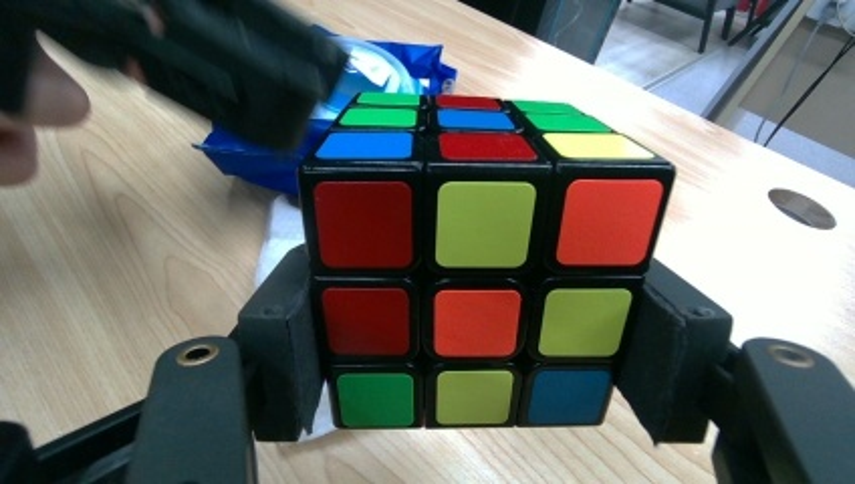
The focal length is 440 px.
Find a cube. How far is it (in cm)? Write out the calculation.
Location: (474, 263)
Opposite edges: (311, 261), (648, 261)
Apparent span = 648 - 311 = 337 px
Physical span ≈ 5.7 cm
Distance = focal length * physical span / apparent span = 440 * 5.7 / 337 = 7.4 cm
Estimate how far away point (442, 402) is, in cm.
8.6
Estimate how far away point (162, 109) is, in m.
0.304
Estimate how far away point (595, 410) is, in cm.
8.8
